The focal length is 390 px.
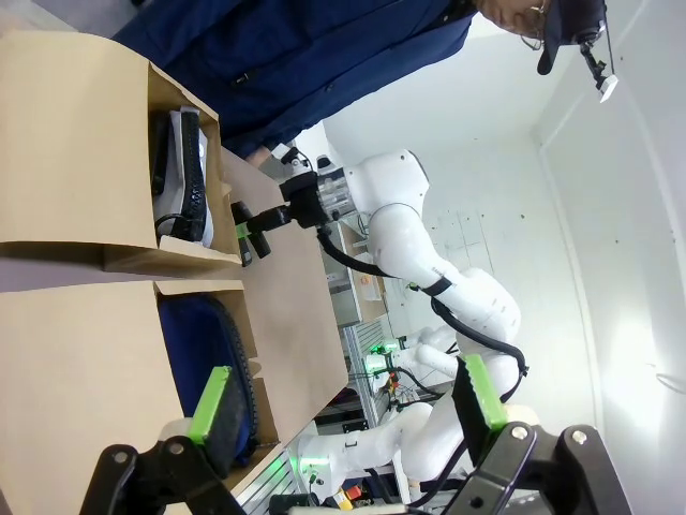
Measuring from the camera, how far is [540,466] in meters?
0.090

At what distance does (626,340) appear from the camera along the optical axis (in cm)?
248.9

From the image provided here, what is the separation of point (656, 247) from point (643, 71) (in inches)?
46.44

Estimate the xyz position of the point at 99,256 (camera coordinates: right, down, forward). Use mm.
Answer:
(-269, -7, 371)

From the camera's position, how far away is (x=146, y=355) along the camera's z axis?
308 millimetres

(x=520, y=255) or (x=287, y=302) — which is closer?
(x=287, y=302)

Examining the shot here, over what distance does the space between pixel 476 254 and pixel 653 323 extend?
1.801m

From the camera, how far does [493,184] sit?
3597 millimetres

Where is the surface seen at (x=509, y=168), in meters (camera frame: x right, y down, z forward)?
(1.668, -0.941, 3.568)

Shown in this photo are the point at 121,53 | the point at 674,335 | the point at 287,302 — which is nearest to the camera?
the point at 121,53

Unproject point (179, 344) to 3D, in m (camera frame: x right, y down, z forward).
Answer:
(-0.196, 0.098, 0.433)

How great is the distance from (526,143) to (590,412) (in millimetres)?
2751

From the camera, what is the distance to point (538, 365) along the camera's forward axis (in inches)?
127.99

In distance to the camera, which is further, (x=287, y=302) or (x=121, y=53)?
(x=287, y=302)

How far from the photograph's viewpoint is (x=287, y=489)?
88.0 centimetres

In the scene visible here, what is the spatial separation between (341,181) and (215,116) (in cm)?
23.1

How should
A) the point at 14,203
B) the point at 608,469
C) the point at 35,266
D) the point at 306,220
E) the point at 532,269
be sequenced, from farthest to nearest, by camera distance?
the point at 532,269 → the point at 306,220 → the point at 35,266 → the point at 14,203 → the point at 608,469

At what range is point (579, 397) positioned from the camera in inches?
120.66

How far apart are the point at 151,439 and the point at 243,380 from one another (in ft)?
0.536

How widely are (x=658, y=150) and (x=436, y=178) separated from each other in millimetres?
2223

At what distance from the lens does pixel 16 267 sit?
26.0 centimetres

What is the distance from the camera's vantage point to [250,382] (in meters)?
0.452

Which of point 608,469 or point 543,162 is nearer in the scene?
point 608,469
